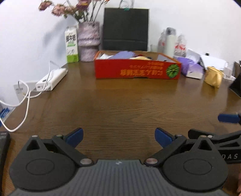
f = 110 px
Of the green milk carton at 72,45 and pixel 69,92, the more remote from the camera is the green milk carton at 72,45.
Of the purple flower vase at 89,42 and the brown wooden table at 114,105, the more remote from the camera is the purple flower vase.
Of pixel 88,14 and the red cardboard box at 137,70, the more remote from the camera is pixel 88,14.
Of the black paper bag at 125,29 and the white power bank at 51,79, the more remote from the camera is the black paper bag.
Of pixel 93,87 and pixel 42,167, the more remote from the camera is pixel 93,87.
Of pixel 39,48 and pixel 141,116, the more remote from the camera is pixel 39,48.
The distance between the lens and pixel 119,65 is 356 millimeters.
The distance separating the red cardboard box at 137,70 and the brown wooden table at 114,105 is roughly 180 millimeters.
